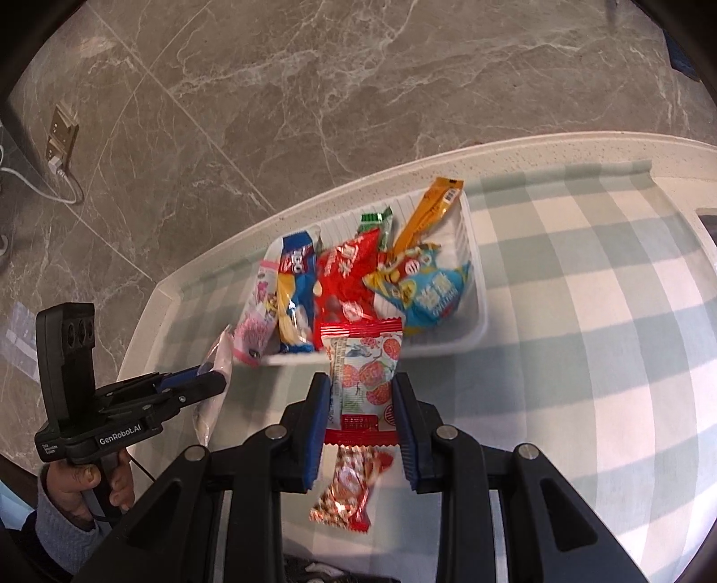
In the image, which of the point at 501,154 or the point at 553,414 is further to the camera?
the point at 501,154

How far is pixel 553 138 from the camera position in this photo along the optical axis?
19.8cm

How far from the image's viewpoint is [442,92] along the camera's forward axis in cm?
19.9

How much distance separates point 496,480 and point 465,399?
131 millimetres

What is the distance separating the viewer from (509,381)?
174mm

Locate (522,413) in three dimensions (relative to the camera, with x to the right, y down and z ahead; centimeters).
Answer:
(11.3, 7.1, 15.8)

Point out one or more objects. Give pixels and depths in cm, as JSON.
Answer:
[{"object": "red-and-white strawberry snack packet", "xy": [363, 368], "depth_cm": 12.2}, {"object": "small red patterned packet", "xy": [349, 485], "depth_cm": 17.3}, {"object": "tray", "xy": [475, 296], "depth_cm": 19.2}, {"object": "checked tablecloth", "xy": [583, 337], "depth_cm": 15.8}]

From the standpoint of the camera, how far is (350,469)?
181mm

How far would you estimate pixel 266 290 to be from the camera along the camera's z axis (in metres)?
0.280

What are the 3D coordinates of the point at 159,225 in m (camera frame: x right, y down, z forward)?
(-0.377, -0.160, 0.398)

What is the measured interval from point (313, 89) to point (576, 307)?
31.8cm

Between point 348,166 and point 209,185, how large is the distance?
0.206m

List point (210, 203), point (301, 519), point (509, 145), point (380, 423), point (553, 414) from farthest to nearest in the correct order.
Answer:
1. point (210, 203)
2. point (509, 145)
3. point (301, 519)
4. point (553, 414)
5. point (380, 423)

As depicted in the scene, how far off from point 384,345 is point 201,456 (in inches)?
3.51

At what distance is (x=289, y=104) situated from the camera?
22.6 centimetres

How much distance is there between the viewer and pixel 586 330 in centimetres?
15.8

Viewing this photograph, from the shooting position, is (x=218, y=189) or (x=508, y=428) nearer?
(x=508, y=428)

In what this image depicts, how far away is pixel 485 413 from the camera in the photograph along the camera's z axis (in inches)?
6.75
